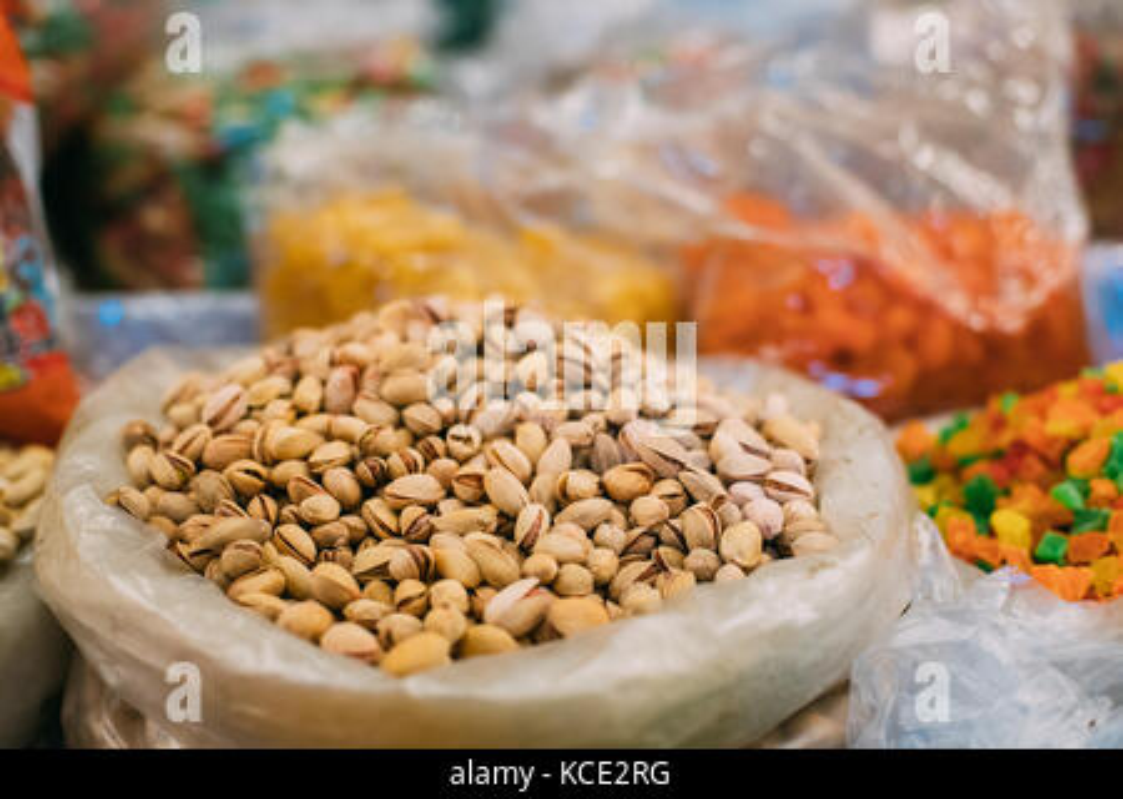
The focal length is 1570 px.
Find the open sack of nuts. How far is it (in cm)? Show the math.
Position in the image: (472, 540)
Edges: (46, 533), (907, 548)
Span in the image = sqrt((907 - 46)^2 + (548 - 533)^2) = 861 px
True span: about 29.2 cm
Depth = focal length * true span / span in the image = 1570 * 29.2 / 861 = 53.2 cm
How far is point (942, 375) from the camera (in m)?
0.805
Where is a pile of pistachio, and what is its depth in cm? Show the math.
Position in the image: (465, 480)
Edges: (121, 490), (814, 490)
Span in the image = 814 - 121 = 693 px
True span: about 24.3 cm
Depth = focal length * true span / span in the image = 1570 * 24.3 / 693 = 55.1 cm
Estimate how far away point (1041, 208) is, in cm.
84.3
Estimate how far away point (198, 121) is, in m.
0.985
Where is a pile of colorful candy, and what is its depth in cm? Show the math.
Position in the image: (894, 300)
Edges: (690, 280), (1084, 325)
Span in the image = sqrt((1084 - 690)^2 + (325 - 280)^2) = 397 px
True span: about 20.3 cm
Depth = focal length * true span / span in the image = 1570 * 20.3 / 397 = 80.3 cm
